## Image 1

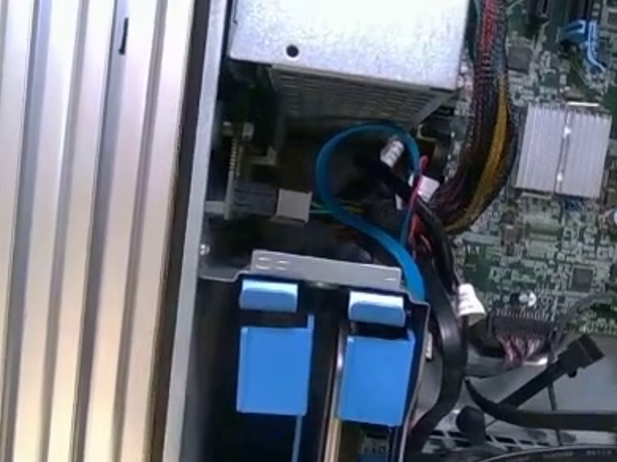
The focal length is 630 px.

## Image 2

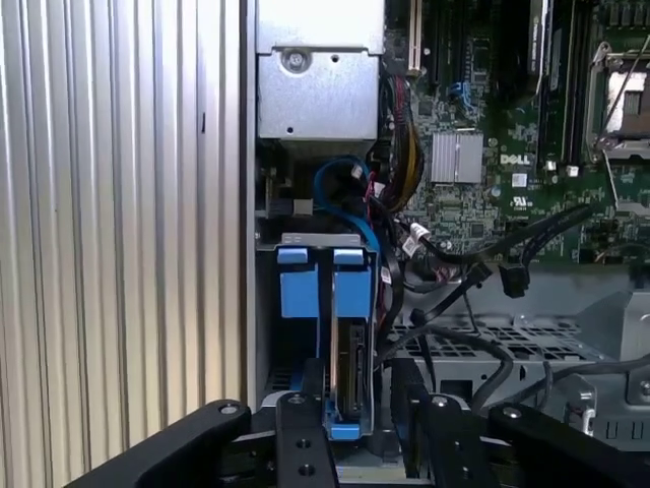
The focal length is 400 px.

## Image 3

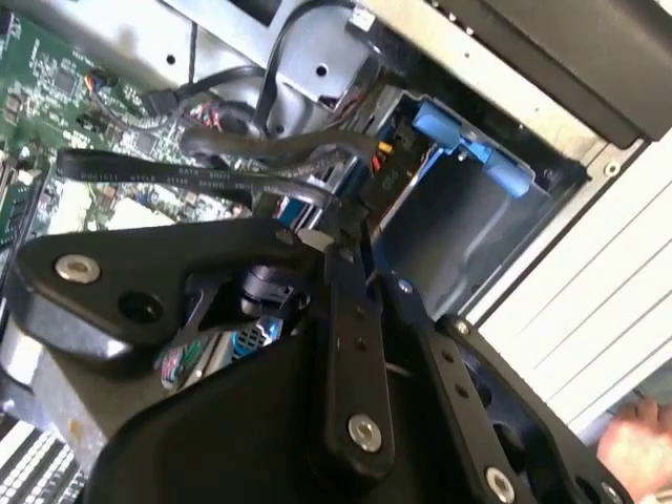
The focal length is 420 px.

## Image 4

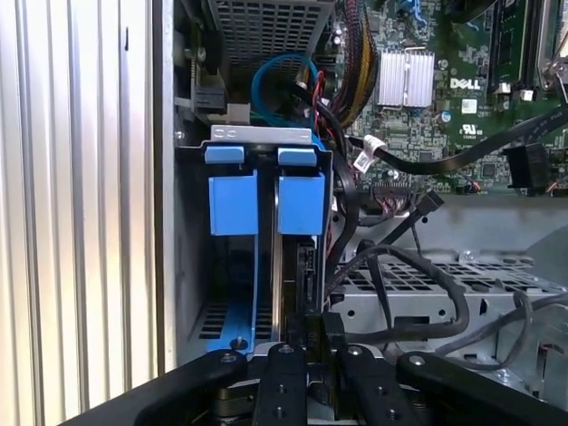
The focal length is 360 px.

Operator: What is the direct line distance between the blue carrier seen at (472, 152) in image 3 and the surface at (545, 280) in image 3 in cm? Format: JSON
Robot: {"value_cm": 22.0}
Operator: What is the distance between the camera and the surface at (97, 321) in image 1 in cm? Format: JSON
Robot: {"value_cm": 33.8}
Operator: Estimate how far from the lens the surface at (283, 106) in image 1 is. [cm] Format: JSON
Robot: {"value_cm": 22.4}
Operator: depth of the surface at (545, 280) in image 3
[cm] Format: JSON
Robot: {"value_cm": 34.1}
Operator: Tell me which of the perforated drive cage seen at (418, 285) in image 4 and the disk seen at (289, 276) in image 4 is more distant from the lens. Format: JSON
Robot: {"value": "perforated drive cage"}
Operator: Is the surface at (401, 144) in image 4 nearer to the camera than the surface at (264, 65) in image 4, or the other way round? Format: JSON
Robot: {"value": "surface at (264, 65) in image 4"}
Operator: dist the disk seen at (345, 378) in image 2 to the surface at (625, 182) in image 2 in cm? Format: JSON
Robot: {"value_cm": 31.4}
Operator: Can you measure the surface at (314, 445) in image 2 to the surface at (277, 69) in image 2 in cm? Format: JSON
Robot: {"value_cm": 18.1}
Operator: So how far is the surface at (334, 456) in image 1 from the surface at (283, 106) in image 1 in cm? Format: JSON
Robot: {"value_cm": 11.9}
